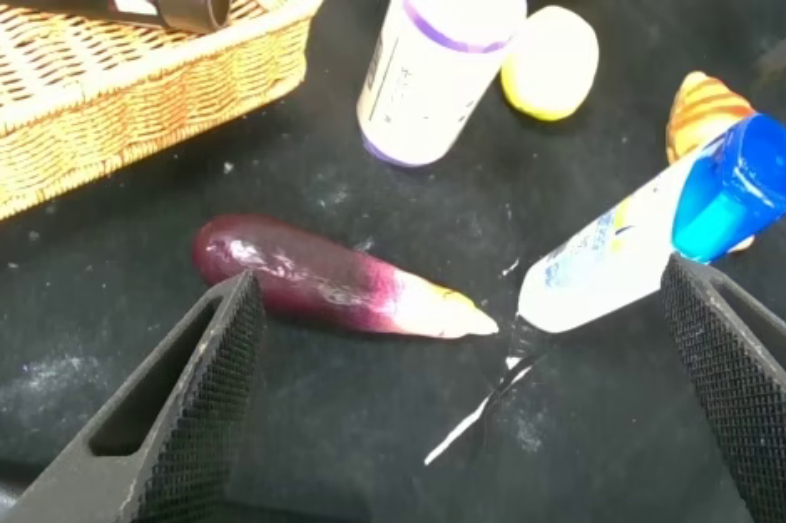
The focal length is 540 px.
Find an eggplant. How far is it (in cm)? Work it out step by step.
Pixel: (318, 279)
Edge pixels: (195, 235), (467, 335)
Span in pixels = √((467 - 195)² + (335 - 235)²) = 290 px
Real span ≈ 15.3 cm
Depth = focal length × real span / span in pixels = 540 × 15.3 / 290 = 28.5 cm
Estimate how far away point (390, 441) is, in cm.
28.9
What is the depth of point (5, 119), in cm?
21.4
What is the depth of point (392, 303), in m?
0.28
